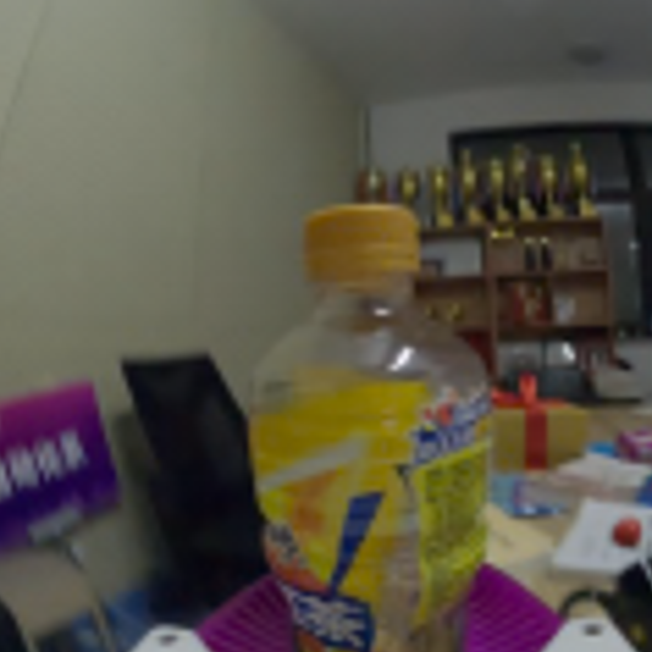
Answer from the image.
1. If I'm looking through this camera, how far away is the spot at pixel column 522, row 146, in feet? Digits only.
11
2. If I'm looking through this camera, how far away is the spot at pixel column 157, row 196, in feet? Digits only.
6
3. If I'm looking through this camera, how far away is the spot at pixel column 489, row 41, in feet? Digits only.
9
